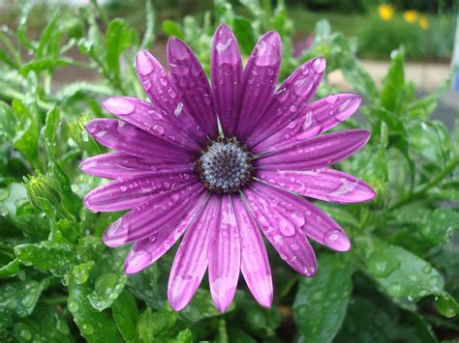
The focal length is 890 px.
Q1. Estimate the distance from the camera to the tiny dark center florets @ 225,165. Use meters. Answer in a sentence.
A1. The range from the camera to the tiny dark center florets @ 225,165 is 0.212 m.

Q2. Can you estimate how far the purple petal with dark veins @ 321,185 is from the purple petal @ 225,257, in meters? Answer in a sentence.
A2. Taking depth into account, the purple petal @ 225,257 and the purple petal with dark veins @ 321,185 are 0.025 m apart.

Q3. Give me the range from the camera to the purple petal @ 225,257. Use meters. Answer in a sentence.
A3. From the viewpoint of this photo, the purple petal @ 225,257 is 0.187 m away.

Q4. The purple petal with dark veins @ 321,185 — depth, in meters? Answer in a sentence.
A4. The purple petal with dark veins @ 321,185 has a depth from the camera of 0.185 m.

